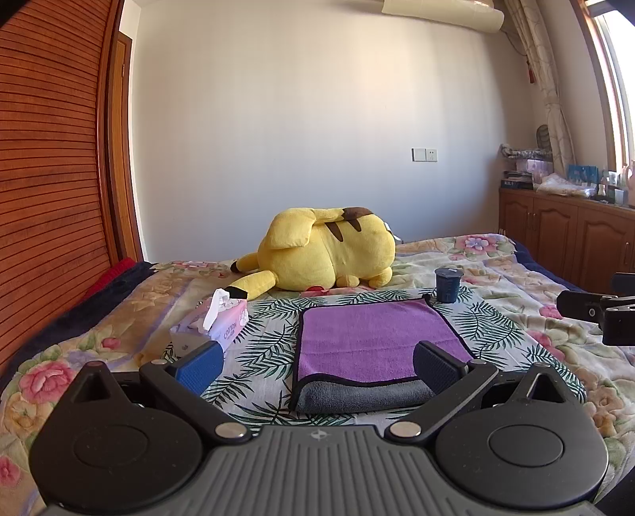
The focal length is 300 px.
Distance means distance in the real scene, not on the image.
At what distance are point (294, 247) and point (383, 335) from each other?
0.353m

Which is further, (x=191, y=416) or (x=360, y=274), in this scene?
(x=360, y=274)

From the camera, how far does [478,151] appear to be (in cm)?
165.7

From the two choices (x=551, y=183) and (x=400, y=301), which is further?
(x=551, y=183)

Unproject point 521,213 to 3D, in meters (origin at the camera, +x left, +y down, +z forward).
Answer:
(-1.263, -0.389, 1.525)

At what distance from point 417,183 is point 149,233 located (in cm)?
181.3

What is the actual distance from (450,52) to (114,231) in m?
2.172

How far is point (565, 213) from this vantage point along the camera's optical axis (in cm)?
111.8

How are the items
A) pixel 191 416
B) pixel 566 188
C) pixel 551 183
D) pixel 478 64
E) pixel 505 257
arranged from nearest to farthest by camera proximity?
pixel 191 416, pixel 505 257, pixel 566 188, pixel 551 183, pixel 478 64

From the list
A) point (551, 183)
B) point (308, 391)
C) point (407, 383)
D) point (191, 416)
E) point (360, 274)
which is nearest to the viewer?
point (191, 416)

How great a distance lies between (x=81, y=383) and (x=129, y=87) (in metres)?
2.254

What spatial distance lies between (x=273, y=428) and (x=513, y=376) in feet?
0.257

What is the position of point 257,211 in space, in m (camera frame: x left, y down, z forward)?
(0.391, -0.390, 1.768)

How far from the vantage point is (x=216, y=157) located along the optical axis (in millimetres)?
1648

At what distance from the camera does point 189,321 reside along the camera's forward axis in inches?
18.59

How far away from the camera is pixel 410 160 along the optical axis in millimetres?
1687

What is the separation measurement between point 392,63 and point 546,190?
1211 millimetres

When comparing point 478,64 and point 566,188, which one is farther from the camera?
point 478,64

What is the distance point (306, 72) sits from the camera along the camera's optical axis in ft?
4.923

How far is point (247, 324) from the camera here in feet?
1.922

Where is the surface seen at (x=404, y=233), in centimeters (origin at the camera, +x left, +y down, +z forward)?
(-53.4, -26.2, 182.9)

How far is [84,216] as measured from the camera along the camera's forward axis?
2.169 ft

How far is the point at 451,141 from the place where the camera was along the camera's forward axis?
164.3 cm
